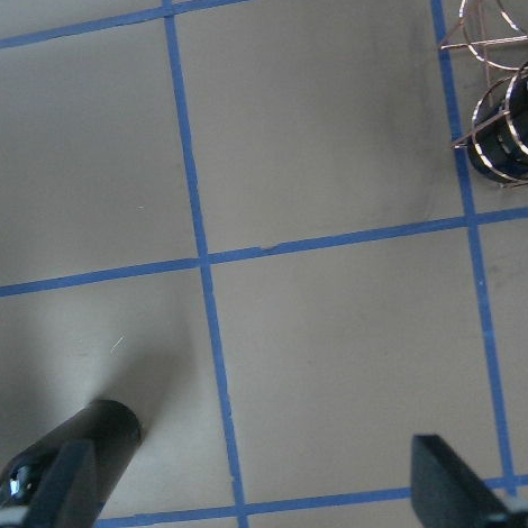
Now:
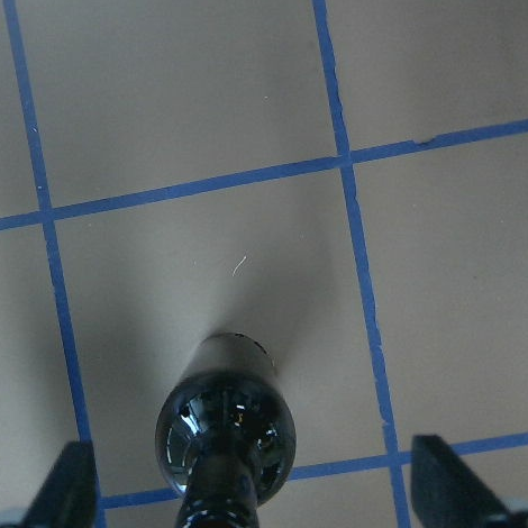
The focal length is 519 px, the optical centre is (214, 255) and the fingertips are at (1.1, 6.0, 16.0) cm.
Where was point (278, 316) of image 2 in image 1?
[146, 387]
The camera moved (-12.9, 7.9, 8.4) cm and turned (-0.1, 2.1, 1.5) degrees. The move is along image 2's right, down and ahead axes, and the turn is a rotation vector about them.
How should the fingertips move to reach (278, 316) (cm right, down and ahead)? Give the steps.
Match in image 1: (146, 387)
Lens distortion: small
Without the rotation = (146, 387) rotated by (0.1, -2.1, -1.5) degrees = (130, 389)
Parallax in x = 130 − 278 = -148 px
Pixels from centre = 130 − 214 = -84 px
Depth = (focal length × move right − pixels from centre × move ahead) ÷ parallax = (519 × (-12.9) − (-84) × 8.4) ÷ (-148) = (-6695.1 − (-705.6)) ÷ (-148) = -5989.5 ÷ (-148) = 40.5 cm
Right of the camera = (x − centre x) × depth ÷ focal length = (278 − 214) × 40.5 ÷ 519 = 5.0 cm
Down from the camera = (y − centre y) × depth ÷ focal length = (316 − 255) × 40.5 ÷ 519 = 4.8 cm
From the fingertips = (right, down, depth) − fingertips = (5.0, 4.8, 40.5) − (1.1, 6.0, 16.0) = (3.9, -1.2, 24.5) cm
Would the fingertips close on that exact spot? no
